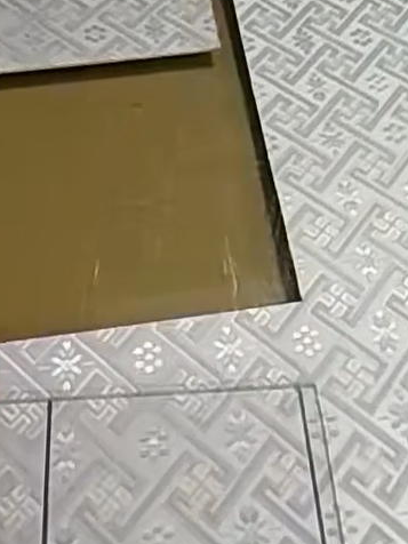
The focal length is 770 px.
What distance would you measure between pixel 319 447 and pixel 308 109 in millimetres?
227

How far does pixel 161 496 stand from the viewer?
366 mm

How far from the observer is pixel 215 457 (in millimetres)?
377

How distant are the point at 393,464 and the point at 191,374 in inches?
4.31

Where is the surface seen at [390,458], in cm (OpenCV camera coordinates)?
(9.1, 9.1, 37.5)

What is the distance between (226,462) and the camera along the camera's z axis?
0.38m

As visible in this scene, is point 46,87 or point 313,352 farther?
point 46,87

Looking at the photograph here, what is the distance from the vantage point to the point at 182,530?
0.36 m

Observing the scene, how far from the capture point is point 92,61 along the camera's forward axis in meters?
0.52

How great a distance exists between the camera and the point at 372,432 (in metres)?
0.38

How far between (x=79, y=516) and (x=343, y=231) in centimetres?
21.1

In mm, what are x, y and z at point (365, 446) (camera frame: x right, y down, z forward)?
(80, 85, 379)

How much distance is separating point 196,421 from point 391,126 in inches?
9.25

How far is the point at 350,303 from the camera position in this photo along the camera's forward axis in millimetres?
420

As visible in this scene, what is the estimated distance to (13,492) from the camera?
367mm

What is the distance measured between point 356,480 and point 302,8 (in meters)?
0.34

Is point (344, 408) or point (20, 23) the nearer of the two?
point (344, 408)

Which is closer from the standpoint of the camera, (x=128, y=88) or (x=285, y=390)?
(x=285, y=390)

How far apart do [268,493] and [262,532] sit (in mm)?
18

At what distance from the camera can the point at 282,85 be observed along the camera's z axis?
507 mm

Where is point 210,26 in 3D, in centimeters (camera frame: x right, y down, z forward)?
(0.5, -17.4, 53.6)
